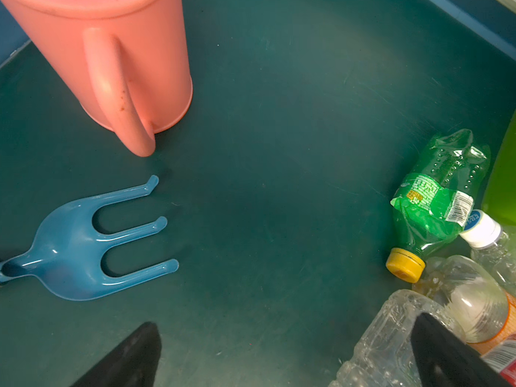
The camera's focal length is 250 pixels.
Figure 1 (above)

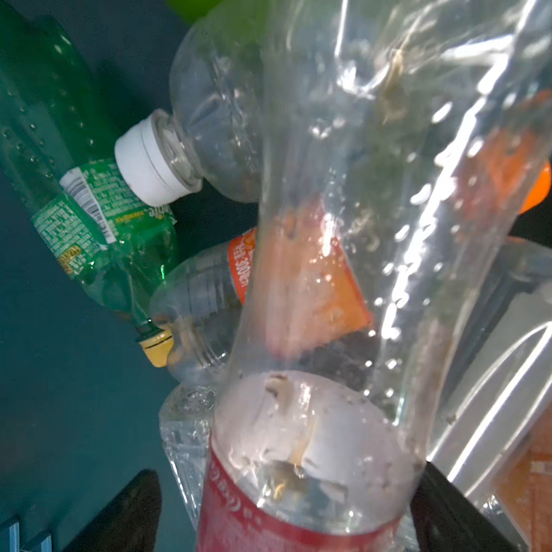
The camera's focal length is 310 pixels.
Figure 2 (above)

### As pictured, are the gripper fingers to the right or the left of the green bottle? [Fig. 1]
left

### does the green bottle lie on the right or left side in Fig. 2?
left

